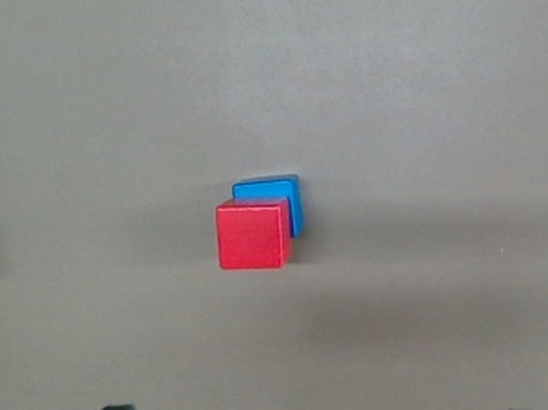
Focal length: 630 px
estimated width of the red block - 5.4 cm
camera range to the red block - 47.3 cm
